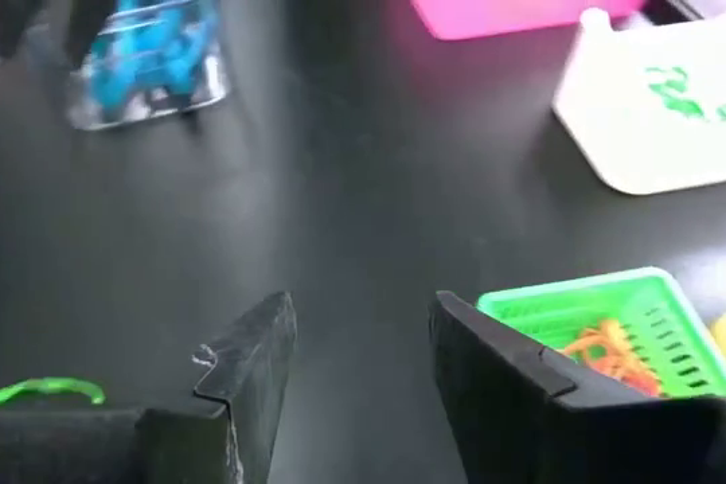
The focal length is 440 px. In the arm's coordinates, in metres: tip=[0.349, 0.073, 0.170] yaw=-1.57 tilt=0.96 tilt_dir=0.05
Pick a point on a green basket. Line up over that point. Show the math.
Green basket: at (593, 319)
Where the gripper would land: (361, 439)
Gap right in the picture ~ 0.144 m
Gap up in the picture ~ 0.063 m
Picture right, in the arm's axes = (cos(yaw), sin(yaw)) = (cos(-1.57), sin(-1.57)) = (0.001, -1.000)
Picture up, in the arm's axes = (-sin(yaw), cos(yaw)) = (1.000, 0.001)
Move = gap right * picture right + gap up * picture up = 0.144 * (0.001, -1.000) + 0.063 * (1.000, 0.001) = (0.063, -0.144) m
Goal = tip + move = (0.349, 0.073) + (0.063, -0.144) = (0.412, -0.071) m
Length of the move = sqrt(0.063**2 + (-0.144)**2) = 0.157 m
Lined up to begin with (within 0.02 m)? 0.157 >= 0.02, so no
